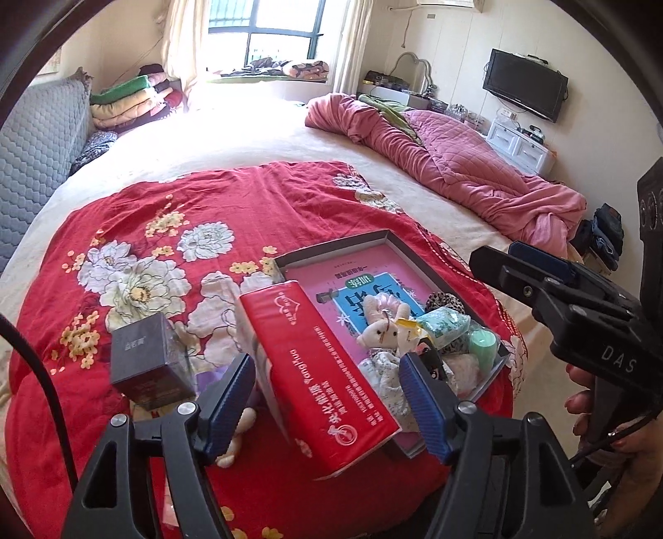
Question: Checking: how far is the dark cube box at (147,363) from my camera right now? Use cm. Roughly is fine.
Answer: 19 centimeters

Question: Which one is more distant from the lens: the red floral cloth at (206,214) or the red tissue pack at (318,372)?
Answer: the red floral cloth

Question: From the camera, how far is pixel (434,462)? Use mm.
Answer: 219 millimeters

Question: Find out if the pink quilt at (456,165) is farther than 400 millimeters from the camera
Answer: yes

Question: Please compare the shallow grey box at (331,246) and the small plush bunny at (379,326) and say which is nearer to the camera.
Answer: the small plush bunny

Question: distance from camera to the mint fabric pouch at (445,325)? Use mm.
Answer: 276 millimeters

